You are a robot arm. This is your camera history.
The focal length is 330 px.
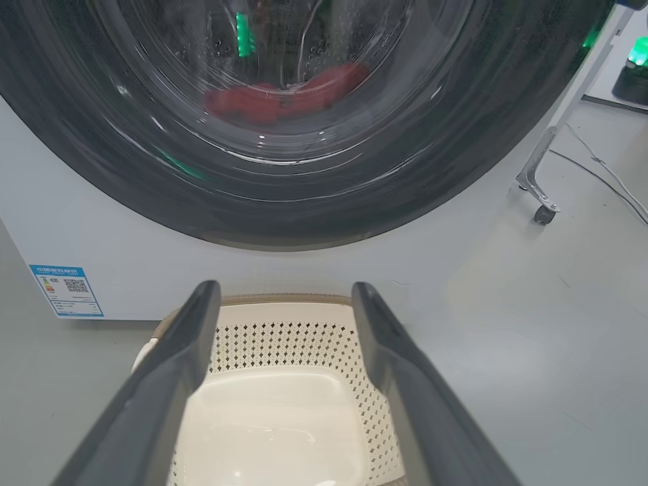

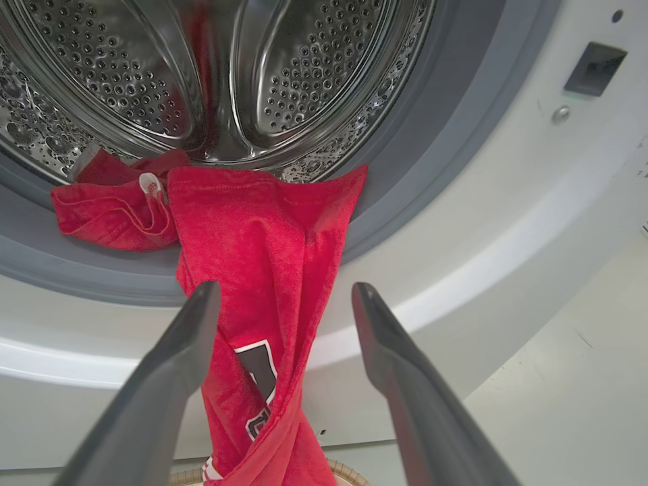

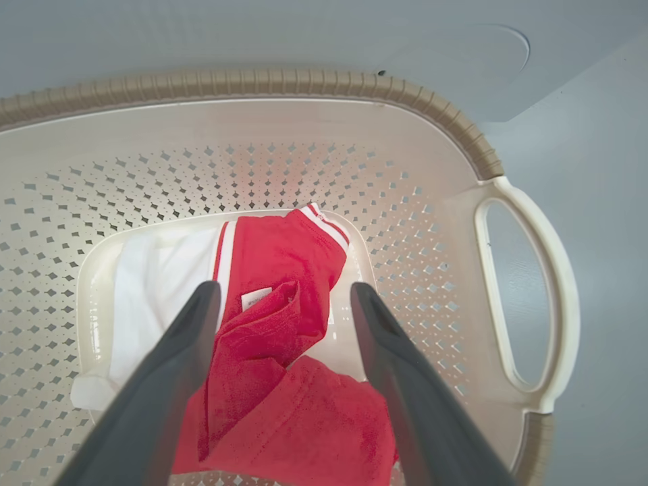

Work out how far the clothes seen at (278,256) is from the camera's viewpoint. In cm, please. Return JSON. {"estimate_cm": 22.7}
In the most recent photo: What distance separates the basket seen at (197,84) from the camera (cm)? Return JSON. {"estimate_cm": 13.8}
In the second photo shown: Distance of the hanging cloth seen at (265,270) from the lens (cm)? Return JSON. {"estimate_cm": 17.7}
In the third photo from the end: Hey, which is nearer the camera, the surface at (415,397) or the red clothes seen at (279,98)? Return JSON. {"estimate": "surface at (415,397)"}
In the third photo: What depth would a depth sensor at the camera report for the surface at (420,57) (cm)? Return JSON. {"estimate_cm": 20.4}
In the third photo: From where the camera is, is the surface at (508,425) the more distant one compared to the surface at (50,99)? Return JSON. {"estimate": true}
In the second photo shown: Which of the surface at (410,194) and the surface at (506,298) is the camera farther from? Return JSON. {"estimate": "surface at (506,298)"}
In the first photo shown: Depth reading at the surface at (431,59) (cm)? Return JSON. {"estimate_cm": 29.1}
